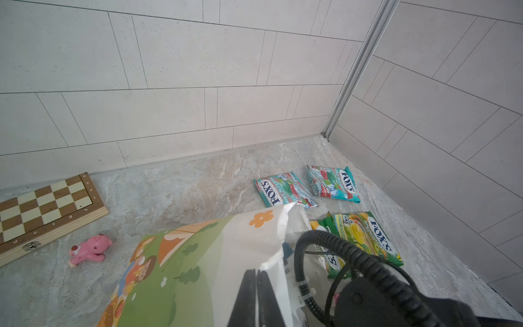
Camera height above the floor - 15.6 in
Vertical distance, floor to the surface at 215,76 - 8.5 in
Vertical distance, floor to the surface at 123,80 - 8.3 in
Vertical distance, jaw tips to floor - 11.6 in
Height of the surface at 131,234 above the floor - 0.0 in
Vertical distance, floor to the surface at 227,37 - 11.8 in
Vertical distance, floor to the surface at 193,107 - 5.5 in
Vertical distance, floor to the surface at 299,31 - 13.0 in
